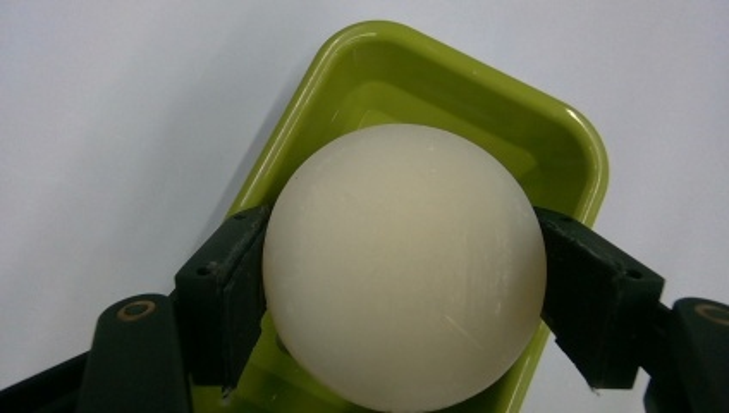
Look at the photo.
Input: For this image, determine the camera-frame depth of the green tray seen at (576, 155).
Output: 11.0 cm
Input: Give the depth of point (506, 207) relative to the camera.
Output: 7.7 cm
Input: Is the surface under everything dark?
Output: No, the surface is a pale whitish colour.
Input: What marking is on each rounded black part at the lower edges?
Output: a brownish ring
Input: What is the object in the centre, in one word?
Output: Ball
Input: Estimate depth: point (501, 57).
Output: 15.4 cm
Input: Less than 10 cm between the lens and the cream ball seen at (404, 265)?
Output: Yes
